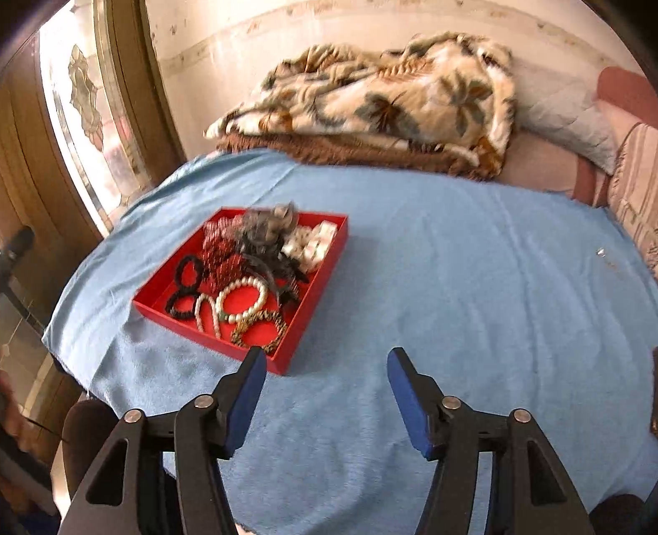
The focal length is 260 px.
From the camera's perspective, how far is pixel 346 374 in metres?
0.219

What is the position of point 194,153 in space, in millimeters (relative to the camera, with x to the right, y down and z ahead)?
(-722, -633, 1150)

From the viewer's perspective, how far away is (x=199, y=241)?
15.16 inches

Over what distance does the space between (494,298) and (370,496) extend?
25.7 centimetres

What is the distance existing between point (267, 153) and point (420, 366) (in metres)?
0.648

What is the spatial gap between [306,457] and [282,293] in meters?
0.162

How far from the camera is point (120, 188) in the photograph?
80.5 cm

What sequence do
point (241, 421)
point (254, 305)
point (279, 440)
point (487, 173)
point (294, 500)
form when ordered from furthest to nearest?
point (487, 173) > point (254, 305) > point (279, 440) > point (294, 500) > point (241, 421)

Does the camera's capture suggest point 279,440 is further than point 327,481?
Yes

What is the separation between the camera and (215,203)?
0.520 metres

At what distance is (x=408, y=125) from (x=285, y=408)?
56.1 cm

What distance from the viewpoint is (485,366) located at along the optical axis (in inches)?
8.09

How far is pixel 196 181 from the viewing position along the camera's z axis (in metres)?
0.647

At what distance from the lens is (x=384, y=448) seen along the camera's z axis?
162mm

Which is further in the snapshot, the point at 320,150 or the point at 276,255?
the point at 320,150

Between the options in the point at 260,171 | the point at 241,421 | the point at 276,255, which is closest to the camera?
the point at 241,421

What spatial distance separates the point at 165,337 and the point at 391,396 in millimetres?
266

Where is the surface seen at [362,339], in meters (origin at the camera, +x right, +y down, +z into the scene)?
(0.034, 0.072, 0.248)

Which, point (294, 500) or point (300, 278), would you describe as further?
point (300, 278)

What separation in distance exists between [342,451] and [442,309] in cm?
18.4

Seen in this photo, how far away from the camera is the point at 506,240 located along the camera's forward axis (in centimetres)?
34.1

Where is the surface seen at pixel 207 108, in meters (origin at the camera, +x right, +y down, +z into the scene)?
(-0.584, -0.787, 0.970)

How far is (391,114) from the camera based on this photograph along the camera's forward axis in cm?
47.6
